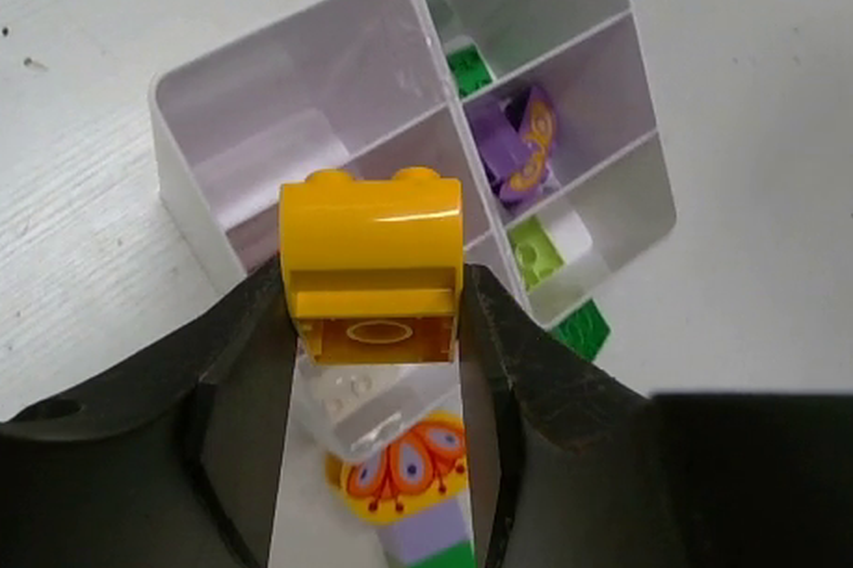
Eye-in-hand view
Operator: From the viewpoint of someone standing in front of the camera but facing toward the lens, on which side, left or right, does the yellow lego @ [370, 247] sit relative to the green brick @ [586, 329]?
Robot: right
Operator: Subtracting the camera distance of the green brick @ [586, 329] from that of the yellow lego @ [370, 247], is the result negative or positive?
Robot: negative
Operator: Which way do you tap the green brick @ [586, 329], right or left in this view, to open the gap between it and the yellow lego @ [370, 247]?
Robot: right
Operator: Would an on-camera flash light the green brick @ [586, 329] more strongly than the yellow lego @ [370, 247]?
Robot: no
